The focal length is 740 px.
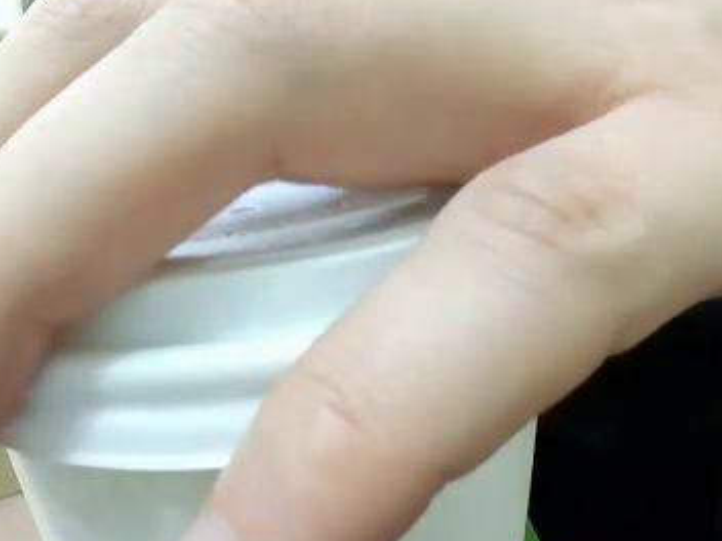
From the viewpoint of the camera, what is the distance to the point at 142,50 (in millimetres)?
81

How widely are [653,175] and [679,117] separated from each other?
0.46 inches

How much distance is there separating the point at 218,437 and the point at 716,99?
73mm

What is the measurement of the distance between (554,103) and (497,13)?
1.3 cm

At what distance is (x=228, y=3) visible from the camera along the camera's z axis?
81 millimetres

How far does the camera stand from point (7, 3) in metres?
5.608

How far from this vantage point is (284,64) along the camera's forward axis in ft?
0.265

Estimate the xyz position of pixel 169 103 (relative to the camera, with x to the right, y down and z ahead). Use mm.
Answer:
(-21, -19, 79)

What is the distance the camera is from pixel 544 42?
0.087 m

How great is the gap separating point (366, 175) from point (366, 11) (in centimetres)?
2.0

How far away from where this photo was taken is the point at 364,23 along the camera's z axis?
0.272 feet

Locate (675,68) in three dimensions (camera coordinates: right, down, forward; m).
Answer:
(0.041, -0.026, 0.089)

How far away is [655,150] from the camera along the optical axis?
0.263 ft

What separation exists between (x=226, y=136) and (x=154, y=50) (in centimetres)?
1.3

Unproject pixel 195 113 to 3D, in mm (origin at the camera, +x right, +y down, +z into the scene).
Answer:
(-18, -17, 79)

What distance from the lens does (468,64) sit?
0.085 metres

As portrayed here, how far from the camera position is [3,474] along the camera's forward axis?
0.432 metres

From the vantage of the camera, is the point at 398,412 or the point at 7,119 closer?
the point at 398,412
